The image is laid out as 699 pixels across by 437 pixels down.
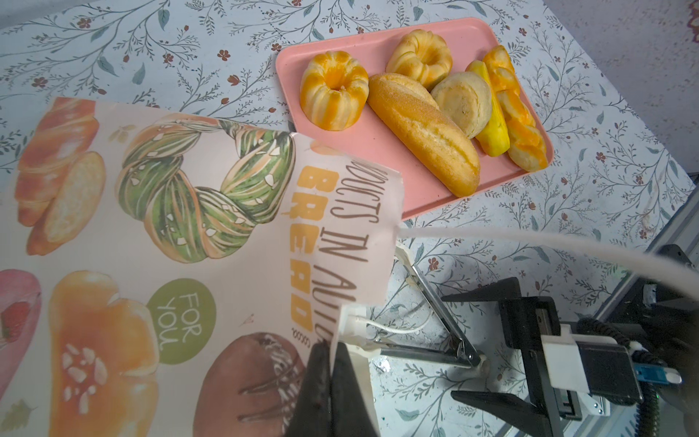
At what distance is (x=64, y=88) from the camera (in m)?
0.30

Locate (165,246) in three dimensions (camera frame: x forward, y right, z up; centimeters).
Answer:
(14.3, -9.5, -1.6)

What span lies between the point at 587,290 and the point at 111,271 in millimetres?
543

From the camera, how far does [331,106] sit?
29.9 cm

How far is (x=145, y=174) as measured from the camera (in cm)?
15.3

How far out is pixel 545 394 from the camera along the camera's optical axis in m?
0.23

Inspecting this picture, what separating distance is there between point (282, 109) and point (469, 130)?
0.25 m

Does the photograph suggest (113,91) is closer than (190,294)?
No

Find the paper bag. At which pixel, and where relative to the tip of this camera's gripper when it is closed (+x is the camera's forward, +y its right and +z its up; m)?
(151,227), offset (0.051, -0.104, 0.045)

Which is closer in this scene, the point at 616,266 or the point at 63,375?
the point at 63,375

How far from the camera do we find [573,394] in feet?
0.75

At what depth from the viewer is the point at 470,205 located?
0.35 metres

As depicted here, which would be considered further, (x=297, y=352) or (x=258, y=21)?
(x=258, y=21)

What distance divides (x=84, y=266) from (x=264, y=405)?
12.8 centimetres

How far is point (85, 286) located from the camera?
141mm

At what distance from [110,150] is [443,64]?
38.3 centimetres

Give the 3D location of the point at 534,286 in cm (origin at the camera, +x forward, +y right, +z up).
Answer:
(34.0, 28.6, -9.1)

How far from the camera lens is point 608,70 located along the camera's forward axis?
504 mm
